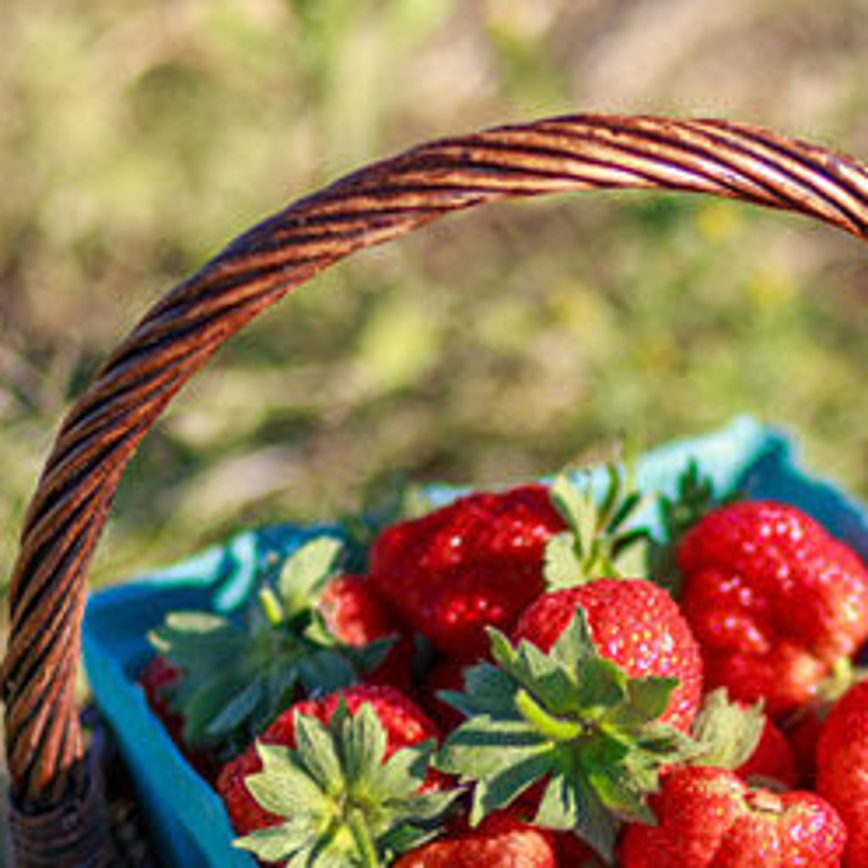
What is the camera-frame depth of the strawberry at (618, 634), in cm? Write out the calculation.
Opposite edges: (529, 605), (702, 701)
Real size parallel to the image plane ≈ 3.5 cm
Size in pixels = √((702 - 529)² + (701 - 605)²) = 198 px
Focal length ≈ 3510 px
Distance = focal length × real size / size in pixels = 3510 × 3.5 / 198 = 62.0 cm
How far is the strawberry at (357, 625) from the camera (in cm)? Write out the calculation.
Opposite edges: (343, 574), (399, 689)
Real size parallel to the image plane ≈ 2.4 cm
Size in pixels = √((399 - 343)² + (689 - 574)²) = 128 px
Distance = focal length × real size / size in pixels = 3510 × 2.4 / 128 = 65.8 cm
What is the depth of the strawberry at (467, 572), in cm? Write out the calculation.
Opposite edges: (402, 624), (550, 491)
Real size parallel to the image plane ≈ 3.8 cm
Size in pixels = √((550 - 402)² + (624 - 491)²) = 199 px
Distance = focal length × real size / size in pixels = 3510 × 3.8 / 199 = 67.0 cm
